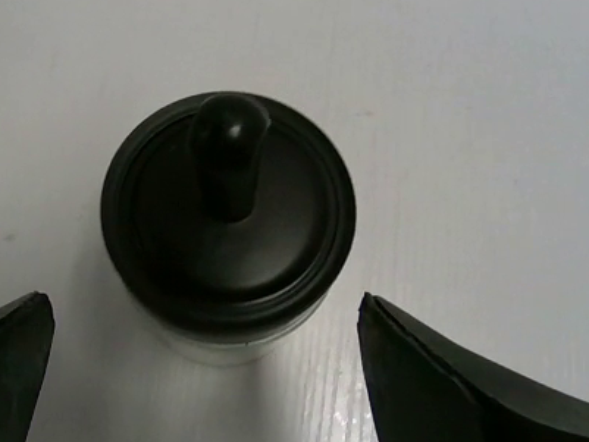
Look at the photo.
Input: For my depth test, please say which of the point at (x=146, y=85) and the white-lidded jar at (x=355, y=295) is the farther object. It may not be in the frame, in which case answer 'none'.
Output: none
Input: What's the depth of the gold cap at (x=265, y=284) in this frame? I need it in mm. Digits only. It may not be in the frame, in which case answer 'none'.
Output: none
Input: Going by depth from the camera, is the point at (x=3, y=341) the nearer one relative to the point at (x=16, y=37)?
Output: yes
